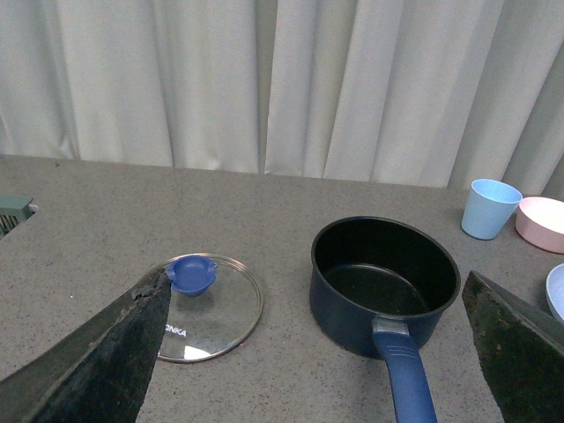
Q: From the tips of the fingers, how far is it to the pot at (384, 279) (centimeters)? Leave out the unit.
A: 40.6
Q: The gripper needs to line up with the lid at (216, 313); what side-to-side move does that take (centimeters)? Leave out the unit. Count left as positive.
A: +8.8
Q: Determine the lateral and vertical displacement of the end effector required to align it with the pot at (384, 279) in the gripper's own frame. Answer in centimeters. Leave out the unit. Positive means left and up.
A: (-13.1, -24.7)
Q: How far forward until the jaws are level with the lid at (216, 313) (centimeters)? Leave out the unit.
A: 23.0
